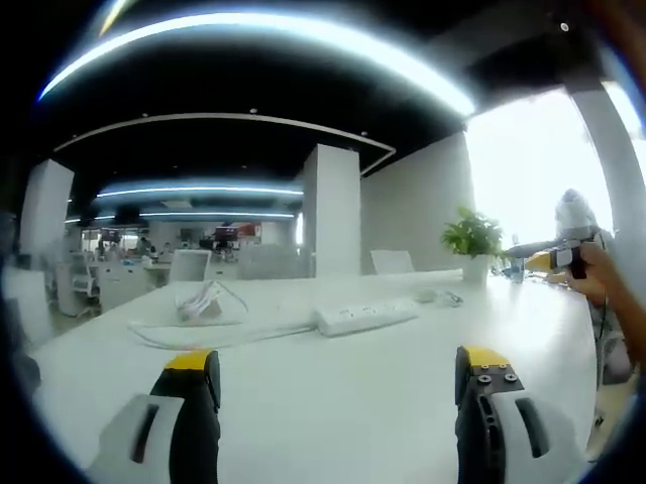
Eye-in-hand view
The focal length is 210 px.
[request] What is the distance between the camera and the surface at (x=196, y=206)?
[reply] ~3.947 metres
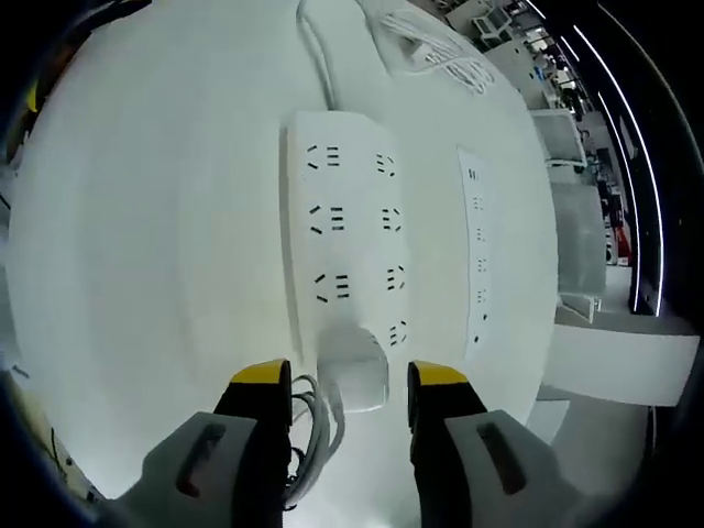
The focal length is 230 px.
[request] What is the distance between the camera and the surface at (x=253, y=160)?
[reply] ~0.152 metres
